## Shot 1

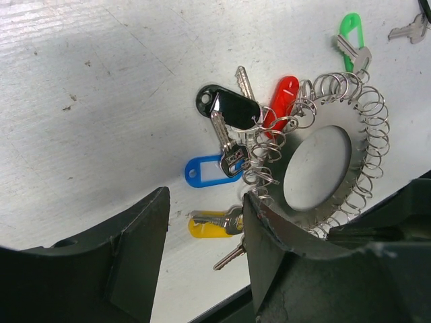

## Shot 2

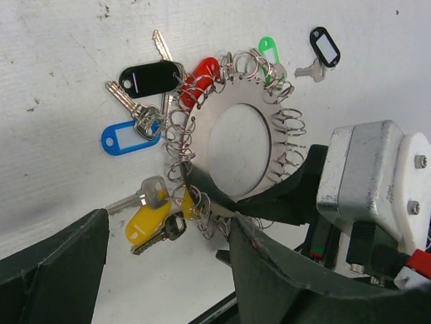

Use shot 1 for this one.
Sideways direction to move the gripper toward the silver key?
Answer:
right
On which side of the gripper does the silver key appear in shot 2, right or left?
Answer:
left
